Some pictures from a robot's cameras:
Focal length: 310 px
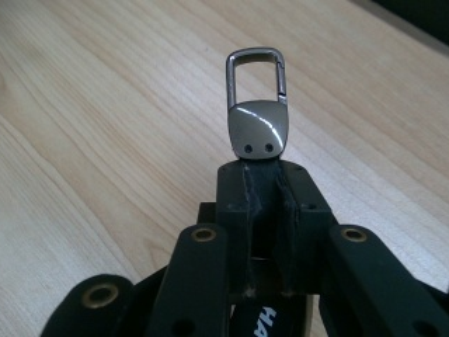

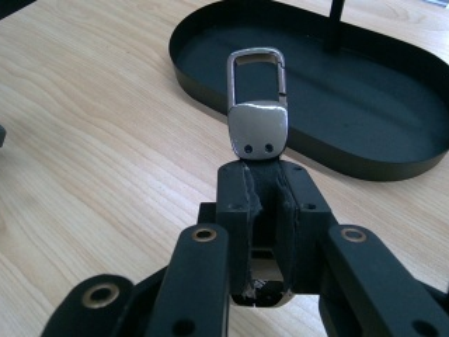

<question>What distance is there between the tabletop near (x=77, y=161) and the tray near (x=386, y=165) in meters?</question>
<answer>0.265</answer>
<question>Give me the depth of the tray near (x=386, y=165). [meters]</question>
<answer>0.228</answer>
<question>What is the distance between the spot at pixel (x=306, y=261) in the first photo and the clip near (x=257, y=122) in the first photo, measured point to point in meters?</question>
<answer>0.038</answer>
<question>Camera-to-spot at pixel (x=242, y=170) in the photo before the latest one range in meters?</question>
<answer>0.084</answer>
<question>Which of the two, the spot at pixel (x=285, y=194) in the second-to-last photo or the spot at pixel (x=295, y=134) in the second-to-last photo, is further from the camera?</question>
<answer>spot at pixel (x=295, y=134) in the second-to-last photo</answer>
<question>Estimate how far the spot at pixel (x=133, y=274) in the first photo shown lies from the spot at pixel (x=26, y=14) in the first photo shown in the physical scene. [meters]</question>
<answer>0.192</answer>
